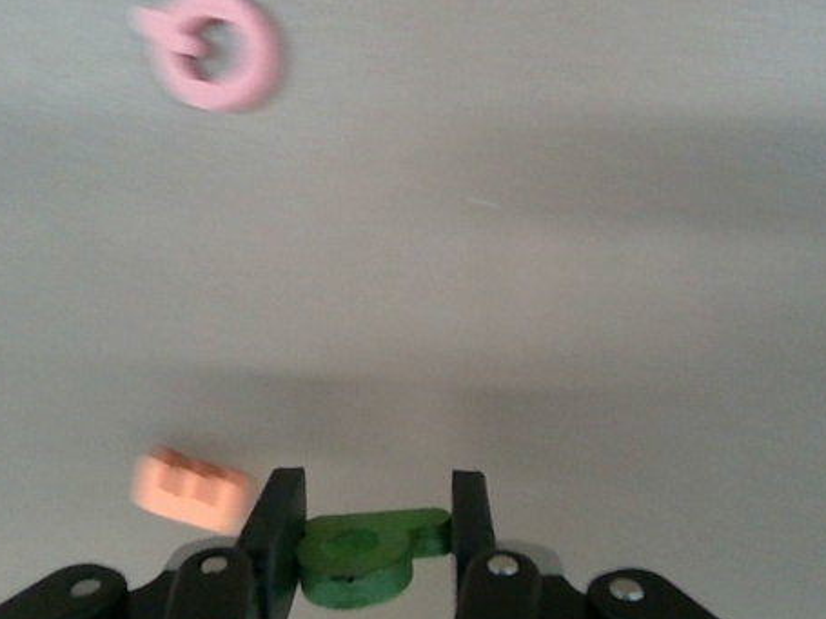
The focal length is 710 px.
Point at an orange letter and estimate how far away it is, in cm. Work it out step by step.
Location: (195, 489)
Endpoints: (181, 523), (201, 459)
Apparent span = √((201 − 181)² + (523 − 459)²) = 67 px
True span ≈ 2.2 cm
Distance from the camera = focal length × true span ÷ apparent span = 710 × 2.2 ÷ 67 = 23.3 cm
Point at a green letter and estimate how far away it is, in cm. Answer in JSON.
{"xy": [360, 550], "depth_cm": 14.2}
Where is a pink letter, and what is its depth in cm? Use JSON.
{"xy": [213, 51], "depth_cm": 20.4}
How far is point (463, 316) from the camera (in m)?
0.218
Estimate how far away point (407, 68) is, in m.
0.201
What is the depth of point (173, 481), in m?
0.232
